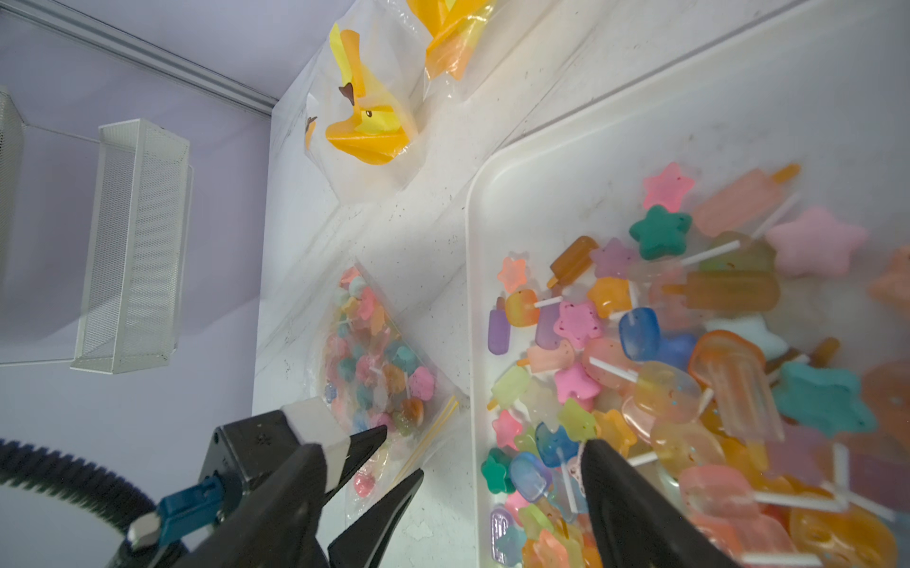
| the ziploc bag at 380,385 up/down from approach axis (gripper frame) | down by 11.9 cm |
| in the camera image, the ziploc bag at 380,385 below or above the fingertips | above |
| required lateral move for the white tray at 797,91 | right |
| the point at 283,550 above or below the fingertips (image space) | below |
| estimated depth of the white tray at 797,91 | 12.3 cm |
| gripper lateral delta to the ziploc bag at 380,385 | left by 6.2 cm |
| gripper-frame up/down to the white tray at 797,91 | up by 9.3 cm |
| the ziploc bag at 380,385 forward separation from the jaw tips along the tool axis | 15.0 cm |
